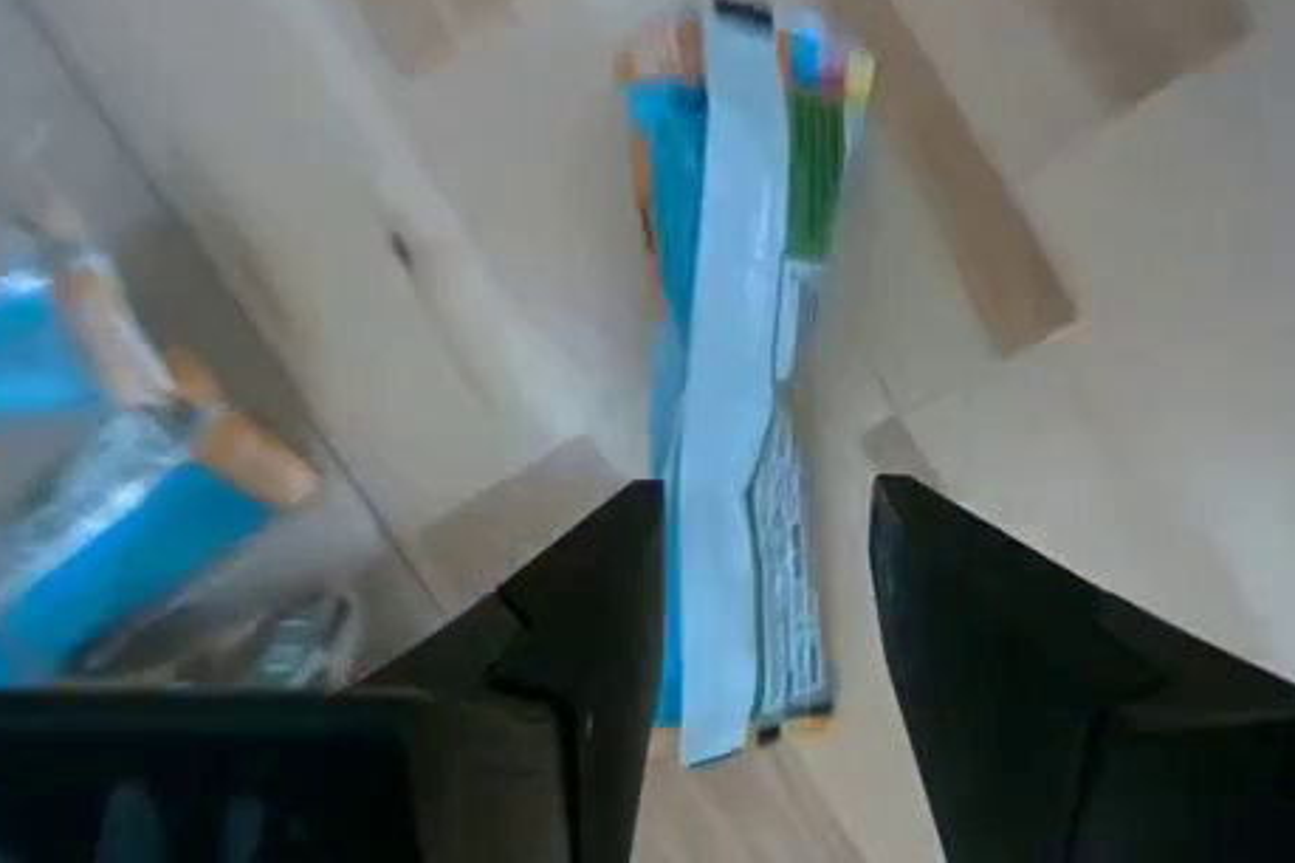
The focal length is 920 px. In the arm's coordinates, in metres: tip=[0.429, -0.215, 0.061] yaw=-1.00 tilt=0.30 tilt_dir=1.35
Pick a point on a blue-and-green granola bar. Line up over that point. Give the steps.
Blue-and-green granola bar: at (740, 384)
Spot straight below the gripper: (820, 425)
Gap right in the picture ≈ -0.011 m
Gap up in the picture ≈ 0.011 m
Picture right, in the arm's axes = (cos(yaw), sin(yaw)) = (cos(-1.00), sin(-1.00)) = (0.540, -0.841)
Picture up, in the arm's axes = (-sin(yaw), cos(yaw)) = (0.841, 0.540)
Move = gap right × picture right + gap up × picture up = -0.011 × (0.540, -0.841) + 0.011 × (0.841, 0.540) = (0.003, 0.015) m
New position = tip + move = (0.429, -0.215) + (0.003, 0.015) = (0.432, -0.200) m
Distance to move = √(0.003² + 0.015²) = 0.015 m
Lined up before moving (within 0.02 m)? 0.015 < 0.02, so yes
